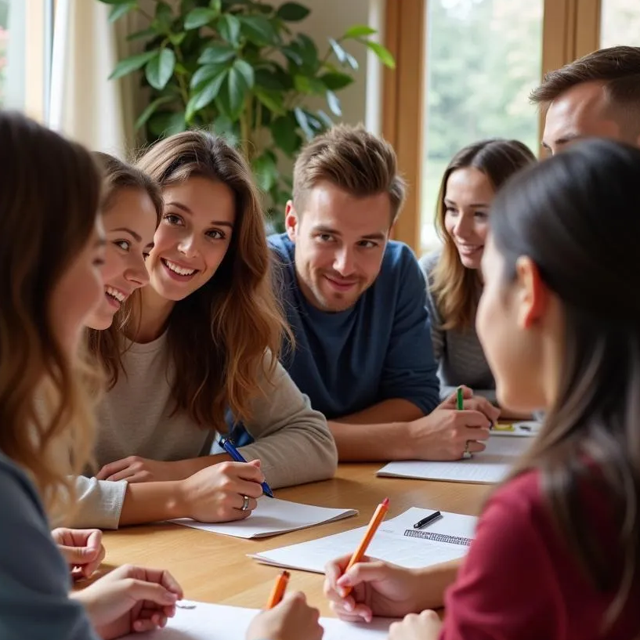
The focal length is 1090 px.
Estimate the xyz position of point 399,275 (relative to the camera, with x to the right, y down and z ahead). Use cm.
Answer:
(20, -11, 273)

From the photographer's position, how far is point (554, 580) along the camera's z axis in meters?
0.82

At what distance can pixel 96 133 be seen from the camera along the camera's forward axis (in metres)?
3.83

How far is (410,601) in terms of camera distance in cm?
134

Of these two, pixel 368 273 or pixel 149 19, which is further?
pixel 149 19

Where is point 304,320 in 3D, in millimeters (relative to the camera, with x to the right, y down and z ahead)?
(-37, 2, 2599)

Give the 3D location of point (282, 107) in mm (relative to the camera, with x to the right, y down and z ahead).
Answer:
(-137, -771, 3962)

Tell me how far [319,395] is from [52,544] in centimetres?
169

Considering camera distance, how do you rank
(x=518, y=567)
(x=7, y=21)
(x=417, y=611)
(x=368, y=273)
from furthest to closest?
(x=7, y=21) > (x=368, y=273) > (x=417, y=611) > (x=518, y=567)

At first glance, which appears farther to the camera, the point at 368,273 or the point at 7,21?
the point at 7,21

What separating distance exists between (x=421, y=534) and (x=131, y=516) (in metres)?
0.46

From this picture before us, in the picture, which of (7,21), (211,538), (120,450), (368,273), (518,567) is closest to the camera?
(518,567)

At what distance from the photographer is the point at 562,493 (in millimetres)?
824

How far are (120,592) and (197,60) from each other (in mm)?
2925

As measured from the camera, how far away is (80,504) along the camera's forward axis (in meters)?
1.68

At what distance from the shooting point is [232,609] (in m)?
1.35

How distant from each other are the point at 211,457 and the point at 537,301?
1.19 m

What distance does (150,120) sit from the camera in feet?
13.2

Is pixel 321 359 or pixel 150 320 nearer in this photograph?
pixel 150 320

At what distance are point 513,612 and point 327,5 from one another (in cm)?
386

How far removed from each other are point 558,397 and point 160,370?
4.27 feet

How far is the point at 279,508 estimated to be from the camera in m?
1.86

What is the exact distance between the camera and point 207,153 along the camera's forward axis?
2.13m
